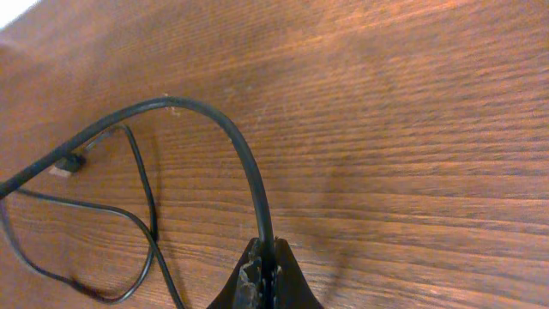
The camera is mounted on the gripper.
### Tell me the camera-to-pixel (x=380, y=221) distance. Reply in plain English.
From where the picture was taken, pixel (x=380, y=221) is about 4.3 inches away.

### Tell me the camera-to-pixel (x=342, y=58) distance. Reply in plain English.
From where the picture was taken, pixel (x=342, y=58) is about 4.9 inches away.

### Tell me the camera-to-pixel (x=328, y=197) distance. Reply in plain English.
From where the picture was taken, pixel (x=328, y=197) is about 4.8 inches away.

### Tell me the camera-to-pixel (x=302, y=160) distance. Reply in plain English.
From where the picture was taken, pixel (x=302, y=160) is about 5.1 inches away.

